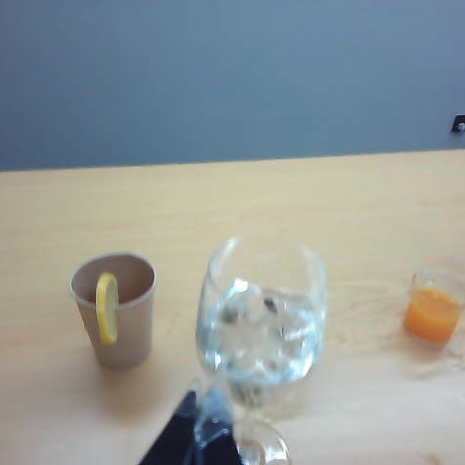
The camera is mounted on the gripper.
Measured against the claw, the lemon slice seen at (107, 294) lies left.
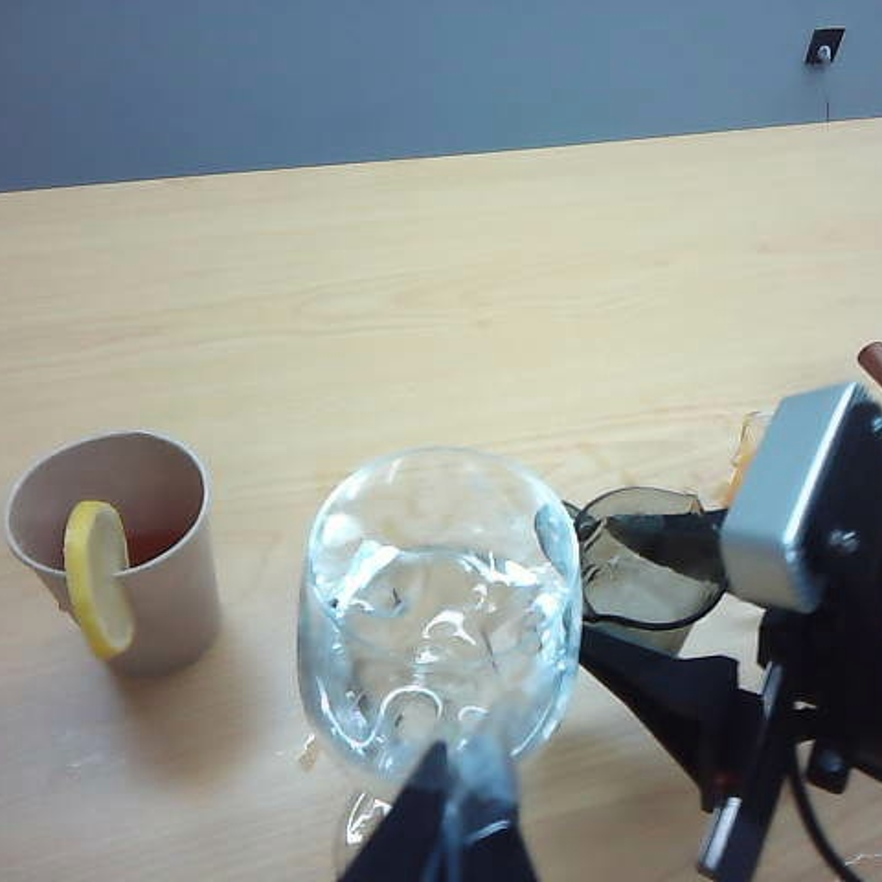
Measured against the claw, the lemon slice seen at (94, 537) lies left.
